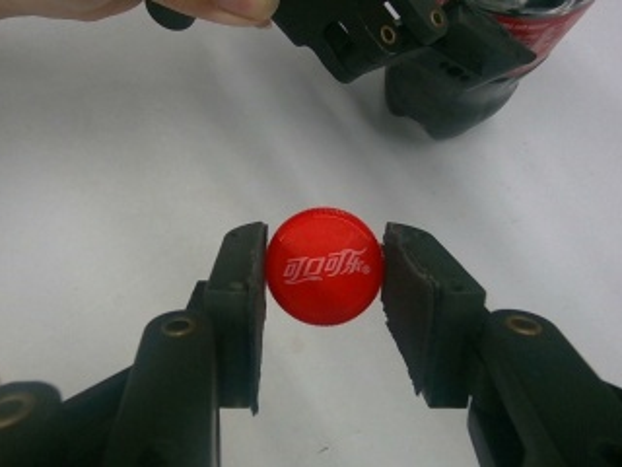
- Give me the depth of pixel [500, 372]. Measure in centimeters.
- That's 6.5 centimeters.
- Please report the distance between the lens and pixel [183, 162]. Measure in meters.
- Approximately 0.217 meters.
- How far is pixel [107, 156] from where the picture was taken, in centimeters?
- I'd estimate 21.8 centimeters.
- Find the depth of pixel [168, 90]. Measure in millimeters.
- It's 225 millimeters away.
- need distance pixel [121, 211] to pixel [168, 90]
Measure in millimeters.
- About 70 millimeters apart.
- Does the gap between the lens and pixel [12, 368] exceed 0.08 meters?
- yep
